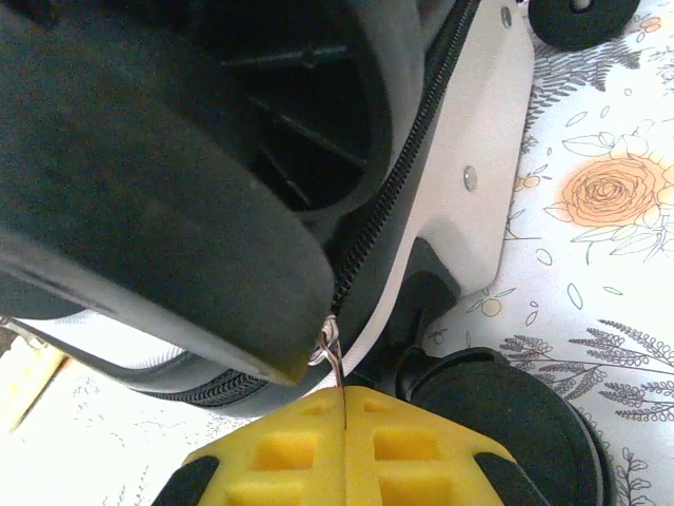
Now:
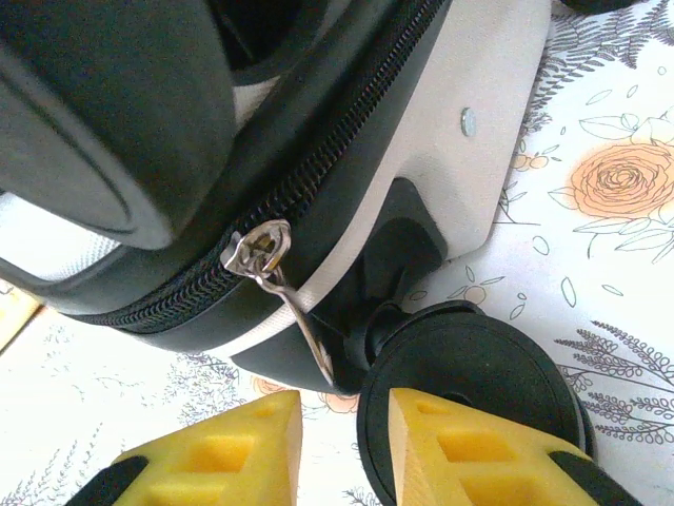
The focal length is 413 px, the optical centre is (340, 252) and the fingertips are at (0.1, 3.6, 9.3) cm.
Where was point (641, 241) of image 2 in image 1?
[632, 245]
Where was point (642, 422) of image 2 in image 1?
[655, 403]
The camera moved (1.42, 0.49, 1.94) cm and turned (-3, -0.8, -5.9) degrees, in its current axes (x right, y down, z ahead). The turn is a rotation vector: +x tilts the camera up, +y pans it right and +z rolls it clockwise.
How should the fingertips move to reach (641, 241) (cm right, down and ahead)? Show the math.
Same point in image 1: (632, 245)
Lens distortion: small
Corrected for the turn = (632, 245) rotated by (3, 0.8, 5.9) degrees = (641, 254)
Parallax in y = 254 − 241 = 13 px
Pixels from centre = 254 − 252 = 2 px
Depth = (focal length × move down − pixels from centre × move ahead) ÷ parallax = (413 × 0.49 − 2 × 1.94) ÷ 13 = (202.37 − 3.88) ÷ 13 = 198.49 ÷ 13 = 15.3 cm
Right of the camera ≈ 11.4 cm
Down from the camera ≈ -0.4 cm
From the fingertips = (right, down, depth) − fingertips = (11.4, -0.4, 15.3) − (0.1, 3.6, 9.3) = (11.3, -4.0, 6.0) cm
Is that point where the fingertips would close? no
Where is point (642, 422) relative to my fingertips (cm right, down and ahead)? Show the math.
Same point in image 1: (655, 403)
Lens distortion: small, but the point shifts too little to triangulate reliably
Depth by eye ≈ 11.8 cm
Right of the camera ≈ 8.8 cm
Down from the camera ≈ 4.9 cm
From the fingertips = (right, down, depth) − fingertips = (8.8, 4.9, 11.8) − (0.1, 3.6, 9.3) = (8.7, 1.3, 2.5) cm
Is that point where the fingertips would close? no
